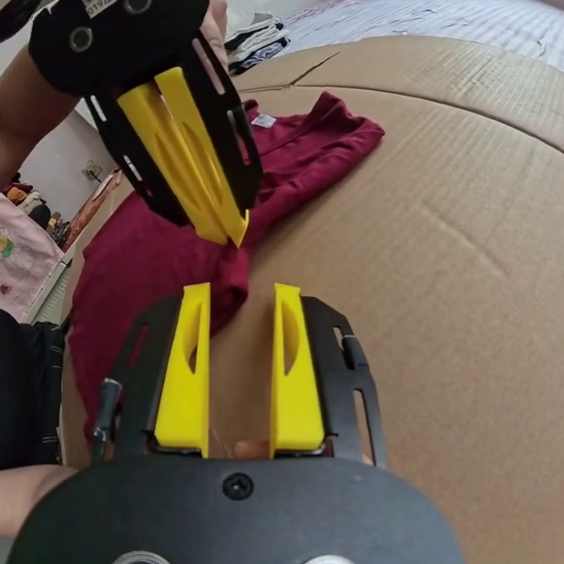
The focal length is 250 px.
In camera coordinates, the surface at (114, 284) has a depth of 116 centimeters.
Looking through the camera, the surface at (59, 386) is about 111 centimeters away.
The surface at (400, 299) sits 52 centimeters from the camera.
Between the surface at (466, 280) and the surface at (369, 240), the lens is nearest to the surface at (466, 280).
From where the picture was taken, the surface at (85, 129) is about 355 centimeters away.
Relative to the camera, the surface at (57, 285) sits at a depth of 341 centimeters.
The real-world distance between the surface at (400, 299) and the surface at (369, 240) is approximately 18 centimeters.
